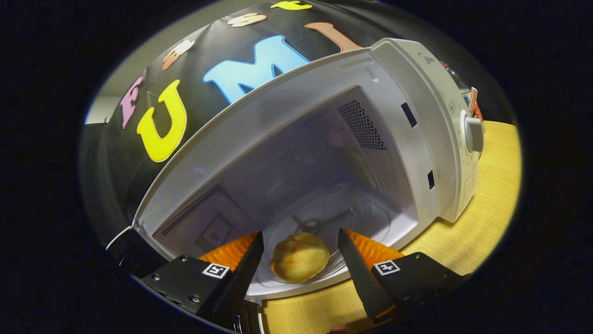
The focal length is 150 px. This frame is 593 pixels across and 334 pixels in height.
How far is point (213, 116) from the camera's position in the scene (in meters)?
0.378

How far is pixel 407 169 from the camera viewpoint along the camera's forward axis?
11.7 centimetres

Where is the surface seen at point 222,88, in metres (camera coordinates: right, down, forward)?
(-0.247, -0.303, 0.359)

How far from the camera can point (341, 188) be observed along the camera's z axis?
29.4 cm

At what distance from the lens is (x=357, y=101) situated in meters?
0.113

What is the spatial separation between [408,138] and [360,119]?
5.1cm

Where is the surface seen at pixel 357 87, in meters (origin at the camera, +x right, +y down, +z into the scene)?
(0.044, -0.075, 0.093)

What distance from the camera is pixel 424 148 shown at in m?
0.111

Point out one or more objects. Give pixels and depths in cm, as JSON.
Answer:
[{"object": "microwave", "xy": [417, 116], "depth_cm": 10.1}]

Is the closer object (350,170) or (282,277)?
(282,277)

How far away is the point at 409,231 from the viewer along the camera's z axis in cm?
14.2

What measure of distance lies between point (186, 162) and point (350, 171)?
263mm

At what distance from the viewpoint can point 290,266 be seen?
0.116 metres

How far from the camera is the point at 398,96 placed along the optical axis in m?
0.094

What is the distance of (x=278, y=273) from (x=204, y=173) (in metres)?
0.125

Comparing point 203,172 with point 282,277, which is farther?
point 282,277

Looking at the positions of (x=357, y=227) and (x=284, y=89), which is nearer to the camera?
(x=284, y=89)

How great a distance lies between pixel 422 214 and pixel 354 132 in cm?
14.7
